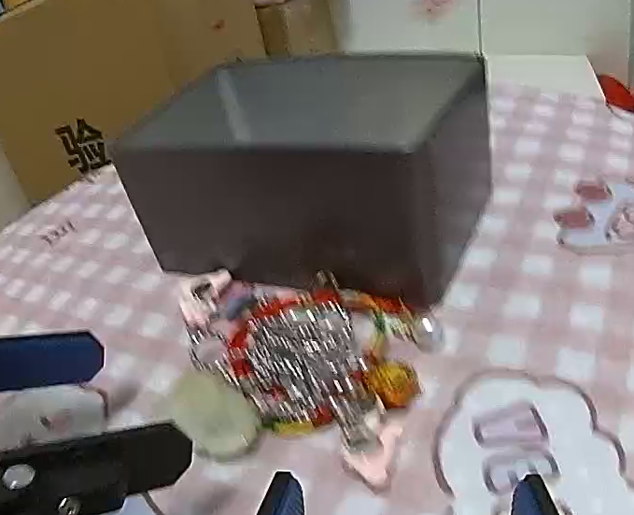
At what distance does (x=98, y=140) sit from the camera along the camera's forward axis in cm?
92.6

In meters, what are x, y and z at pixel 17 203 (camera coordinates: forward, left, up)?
(1.062, 0.610, 0.128)

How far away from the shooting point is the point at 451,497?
14.8 centimetres

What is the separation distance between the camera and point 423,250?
0.199m

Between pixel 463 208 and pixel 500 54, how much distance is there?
4.217 ft

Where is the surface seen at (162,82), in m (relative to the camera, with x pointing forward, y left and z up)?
(0.829, 0.237, 0.267)

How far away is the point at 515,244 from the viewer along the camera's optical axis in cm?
23.2

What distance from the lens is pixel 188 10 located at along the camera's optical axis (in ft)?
2.749

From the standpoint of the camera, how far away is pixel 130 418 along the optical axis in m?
0.202

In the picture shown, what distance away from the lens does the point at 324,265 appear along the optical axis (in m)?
0.222

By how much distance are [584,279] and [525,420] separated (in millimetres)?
72

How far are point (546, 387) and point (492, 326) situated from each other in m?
0.033

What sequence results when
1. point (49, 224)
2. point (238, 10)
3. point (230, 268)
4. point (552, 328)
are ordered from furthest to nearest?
point (238, 10) > point (49, 224) > point (230, 268) > point (552, 328)

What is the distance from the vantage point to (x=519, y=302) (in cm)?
20.4

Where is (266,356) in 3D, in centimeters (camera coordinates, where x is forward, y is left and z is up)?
(20.1, 1.8, -3.4)

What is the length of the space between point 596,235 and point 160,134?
0.191 metres

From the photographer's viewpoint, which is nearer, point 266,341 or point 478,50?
point 266,341

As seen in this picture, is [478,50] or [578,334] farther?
[478,50]

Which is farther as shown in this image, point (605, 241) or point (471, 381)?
point (605, 241)

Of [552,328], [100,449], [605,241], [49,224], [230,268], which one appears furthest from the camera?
[49,224]

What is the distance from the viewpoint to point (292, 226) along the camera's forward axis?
8.51 inches

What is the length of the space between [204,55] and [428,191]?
31.51 inches

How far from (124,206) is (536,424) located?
0.891 ft
